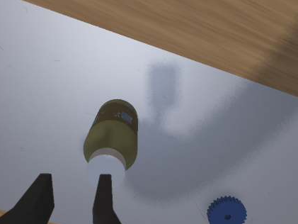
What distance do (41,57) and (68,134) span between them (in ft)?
0.31

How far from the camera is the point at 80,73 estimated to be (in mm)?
337

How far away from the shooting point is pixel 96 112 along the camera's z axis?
0.35m

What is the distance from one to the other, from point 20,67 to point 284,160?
33.7 cm

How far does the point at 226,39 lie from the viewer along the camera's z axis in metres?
0.34

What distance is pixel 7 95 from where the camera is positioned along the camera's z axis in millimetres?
341

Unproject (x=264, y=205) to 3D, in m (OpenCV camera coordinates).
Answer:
(0.157, 0.127, 0.393)

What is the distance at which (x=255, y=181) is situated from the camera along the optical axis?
38.2 centimetres

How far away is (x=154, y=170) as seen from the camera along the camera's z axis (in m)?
0.37

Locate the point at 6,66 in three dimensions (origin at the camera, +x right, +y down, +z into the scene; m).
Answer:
(-0.159, -0.050, 0.332)

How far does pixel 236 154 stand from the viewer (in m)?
0.37

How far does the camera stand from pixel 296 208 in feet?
1.30
